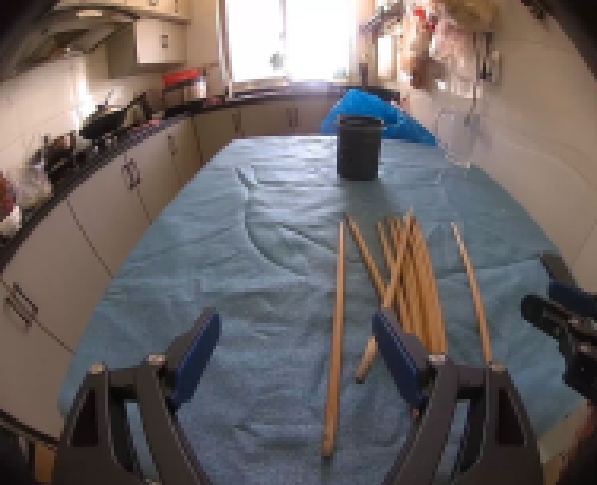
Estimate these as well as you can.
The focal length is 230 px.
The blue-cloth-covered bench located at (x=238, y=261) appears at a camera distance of 232 millimetres.
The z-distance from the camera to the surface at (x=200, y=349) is 86 millimetres.
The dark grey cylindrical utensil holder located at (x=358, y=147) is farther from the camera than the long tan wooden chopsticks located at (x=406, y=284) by 137 millimetres.
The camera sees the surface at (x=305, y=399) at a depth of 128 millimetres.
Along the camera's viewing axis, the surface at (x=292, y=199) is 323 millimetres out.
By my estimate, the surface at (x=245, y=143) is 564 millimetres from the camera.
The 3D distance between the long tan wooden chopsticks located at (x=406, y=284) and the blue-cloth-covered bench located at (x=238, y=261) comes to 166 millimetres.
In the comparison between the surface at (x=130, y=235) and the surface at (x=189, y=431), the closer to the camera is the surface at (x=189, y=431).
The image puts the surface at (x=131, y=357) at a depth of 145 millimetres.
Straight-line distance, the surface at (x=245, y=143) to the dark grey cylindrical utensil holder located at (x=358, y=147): 357 millimetres.
